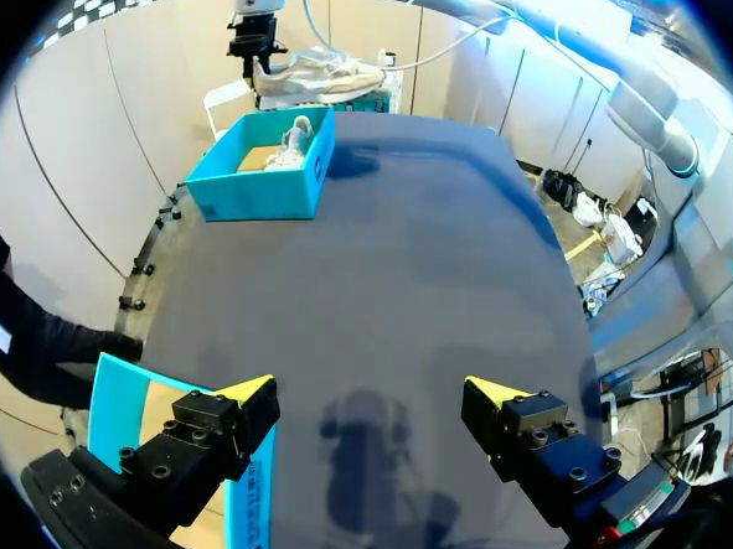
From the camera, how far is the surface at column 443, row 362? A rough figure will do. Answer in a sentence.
Judging by eye, the surface at column 443, row 362 is 41 cm from the camera.
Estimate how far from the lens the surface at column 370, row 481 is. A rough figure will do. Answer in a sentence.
Relative to the camera, the surface at column 370, row 481 sits at a depth of 30 cm.
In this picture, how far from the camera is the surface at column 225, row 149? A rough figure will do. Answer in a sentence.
The estimated depth of the surface at column 225, row 149 from the camera is 61 cm.
